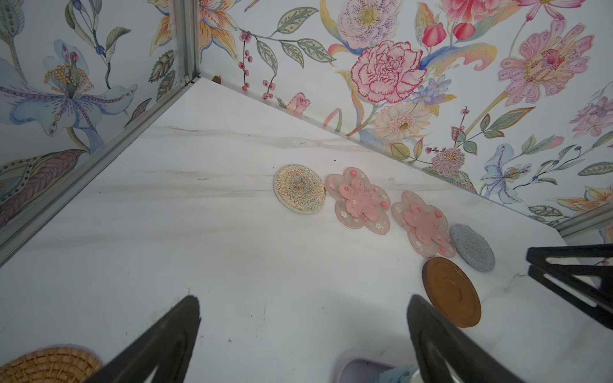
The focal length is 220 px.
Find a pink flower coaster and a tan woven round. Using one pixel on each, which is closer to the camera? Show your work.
Pink flower coaster: pixel (362, 201), depth ≈ 44.5 cm
Tan woven round: pixel (54, 364), depth ≈ 19.1 cm
Depths: 19.1 < 44.5
Closer: tan woven round
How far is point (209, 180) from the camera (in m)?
0.35
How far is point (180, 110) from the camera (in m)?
0.42
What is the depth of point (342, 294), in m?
0.32
